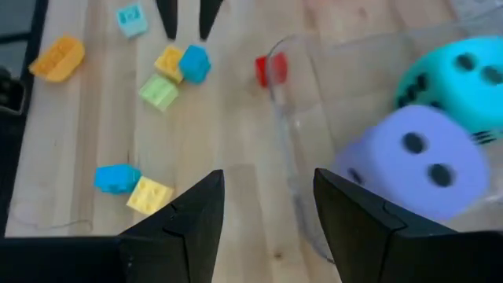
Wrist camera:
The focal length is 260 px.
- If a scanner read this picture from top to bottom, which of the yellow block near (151,196) or the lime green block near (158,90) would get scanned last?
- The yellow block
- If the gripper ignored the item closer to the image's bottom edge, which of the lime green block near (158,90) or the blue block near (115,177) would it pick?
- The lime green block
- Viewed in portrait after a clockwise quarter-turn, does the blue block near (115,177) lie toward the bottom or top?
- Top
